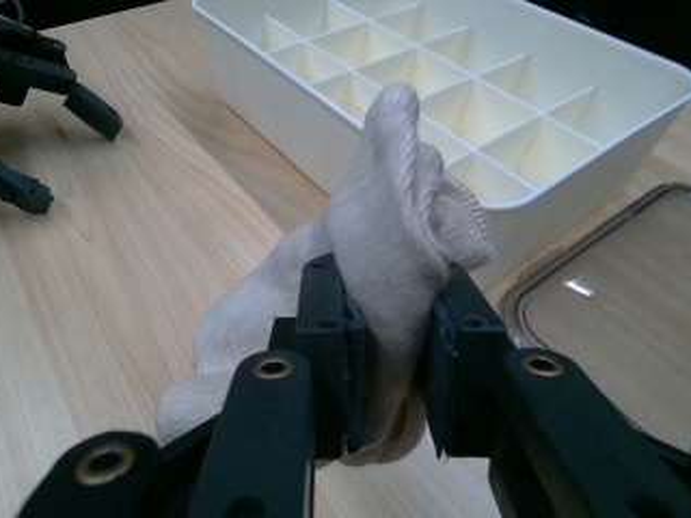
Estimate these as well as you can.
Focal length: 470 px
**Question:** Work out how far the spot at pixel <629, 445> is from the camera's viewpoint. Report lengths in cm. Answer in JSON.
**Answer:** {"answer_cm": 5.3}

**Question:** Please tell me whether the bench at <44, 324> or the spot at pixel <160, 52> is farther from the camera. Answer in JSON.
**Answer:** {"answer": "spot at pixel <160, 52>"}

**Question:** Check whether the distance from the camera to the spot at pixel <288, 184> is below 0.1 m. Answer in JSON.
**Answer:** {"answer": false}

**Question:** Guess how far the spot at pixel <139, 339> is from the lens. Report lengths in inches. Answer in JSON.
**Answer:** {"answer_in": 9.5}

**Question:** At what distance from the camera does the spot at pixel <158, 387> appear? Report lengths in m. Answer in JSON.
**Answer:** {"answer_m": 0.225}

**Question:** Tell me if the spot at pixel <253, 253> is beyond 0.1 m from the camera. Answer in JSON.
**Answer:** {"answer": true}

